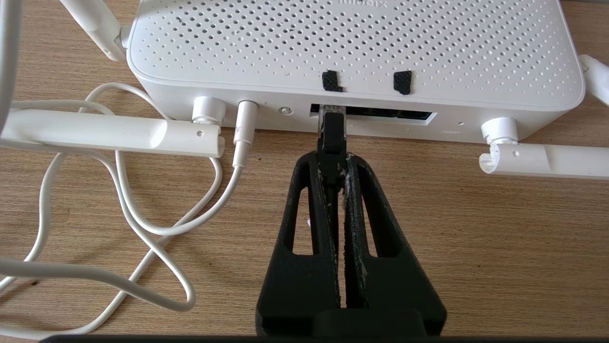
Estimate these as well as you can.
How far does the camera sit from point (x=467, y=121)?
Approximately 0.140 m.

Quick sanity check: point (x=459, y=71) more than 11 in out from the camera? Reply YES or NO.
NO.

